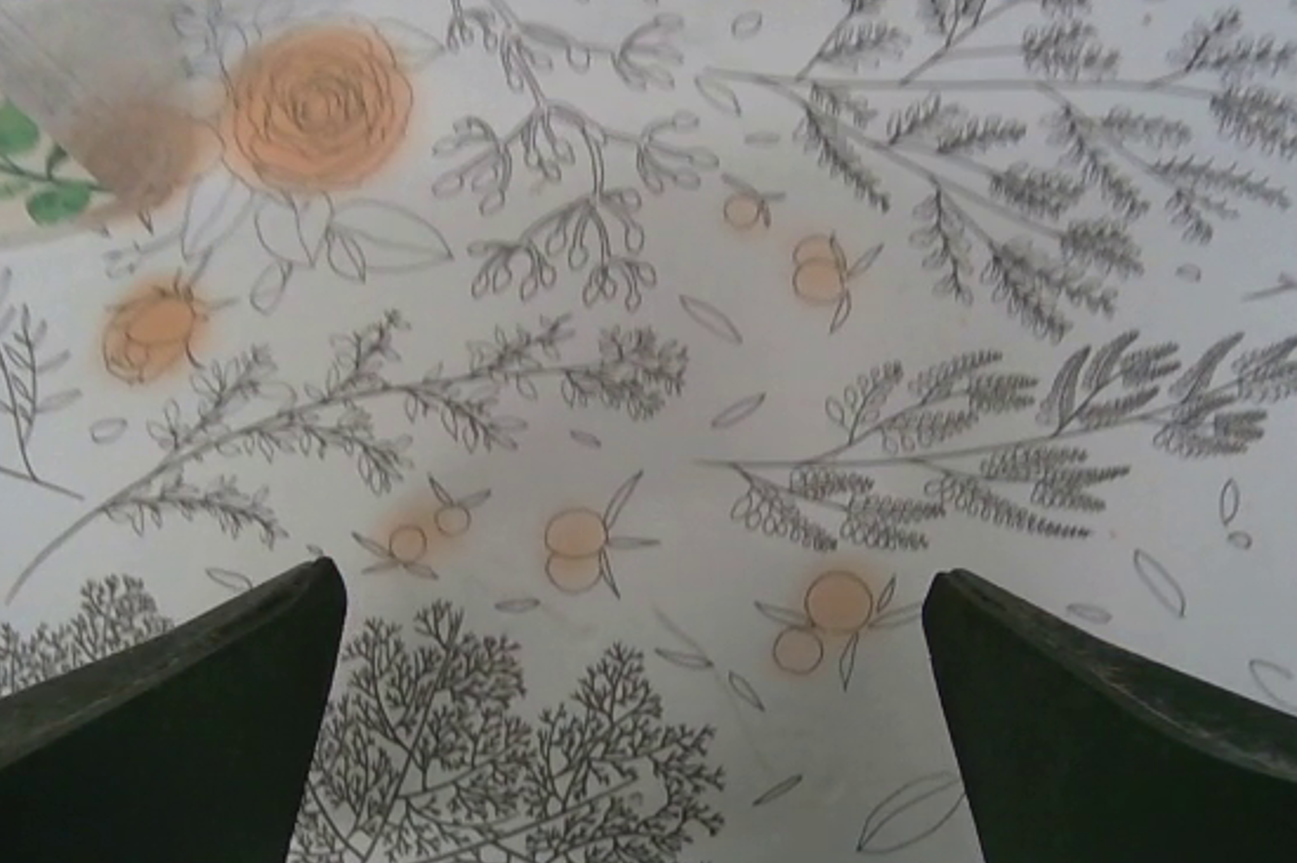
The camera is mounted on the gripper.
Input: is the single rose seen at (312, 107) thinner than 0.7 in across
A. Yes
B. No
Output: B.
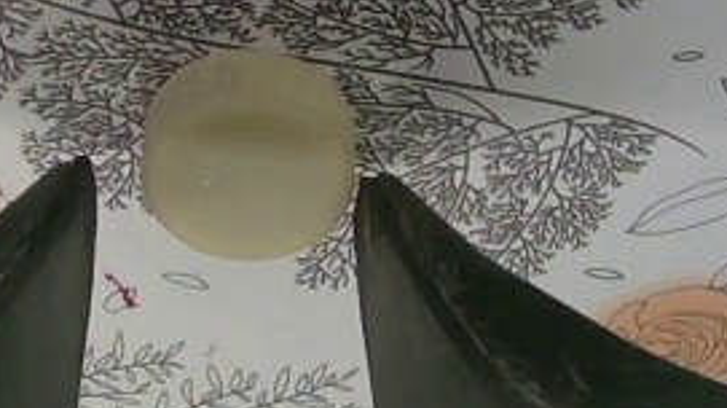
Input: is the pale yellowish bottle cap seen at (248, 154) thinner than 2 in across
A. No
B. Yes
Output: B.
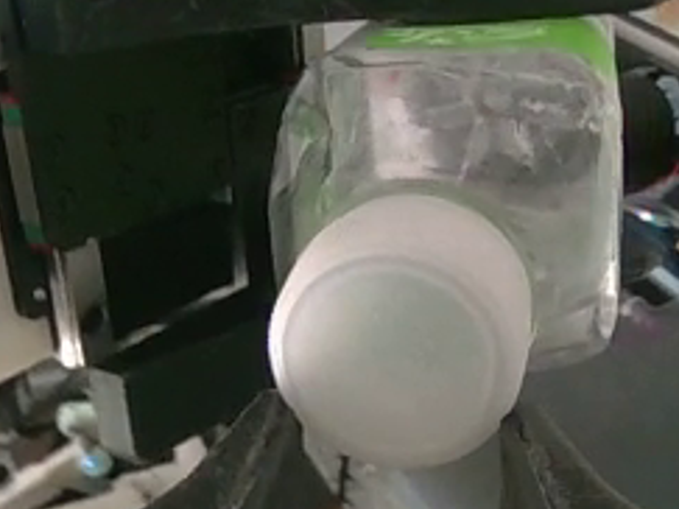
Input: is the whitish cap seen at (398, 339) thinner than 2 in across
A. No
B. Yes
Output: B.
